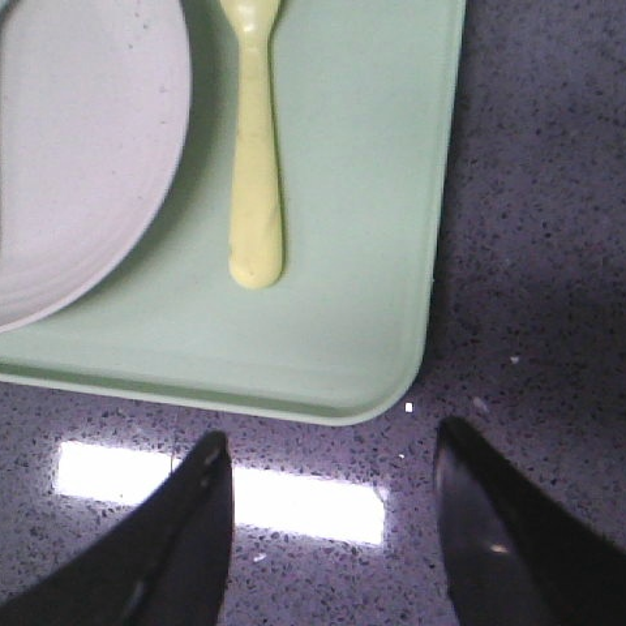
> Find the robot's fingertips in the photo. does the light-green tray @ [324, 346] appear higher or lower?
Higher.
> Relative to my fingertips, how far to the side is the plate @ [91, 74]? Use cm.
10.4 cm to the left.
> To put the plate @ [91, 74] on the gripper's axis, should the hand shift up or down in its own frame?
Up.
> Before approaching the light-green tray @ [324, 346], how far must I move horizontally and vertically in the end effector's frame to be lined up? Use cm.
0.5 cm to the left, 3.9 cm down.
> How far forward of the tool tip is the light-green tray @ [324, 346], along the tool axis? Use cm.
About 13.8 cm.
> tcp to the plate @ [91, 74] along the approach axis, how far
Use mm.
About 190 mm.
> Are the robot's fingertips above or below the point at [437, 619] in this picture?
Above.
